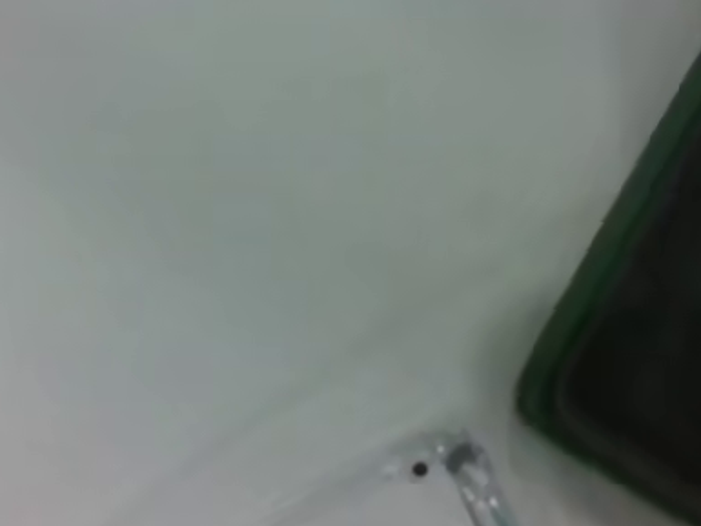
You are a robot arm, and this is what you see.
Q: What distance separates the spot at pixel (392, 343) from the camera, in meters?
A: Looks like 0.215 m.
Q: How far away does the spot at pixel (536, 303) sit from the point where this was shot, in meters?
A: 0.221 m or so.
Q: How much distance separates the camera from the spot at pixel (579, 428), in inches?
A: Depth: 8.3 in.
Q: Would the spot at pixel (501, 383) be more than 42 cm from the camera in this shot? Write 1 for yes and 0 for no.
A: 0
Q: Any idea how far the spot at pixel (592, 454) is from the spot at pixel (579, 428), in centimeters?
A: Close to 0.6 cm.
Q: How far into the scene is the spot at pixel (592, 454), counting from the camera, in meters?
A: 0.213 m.
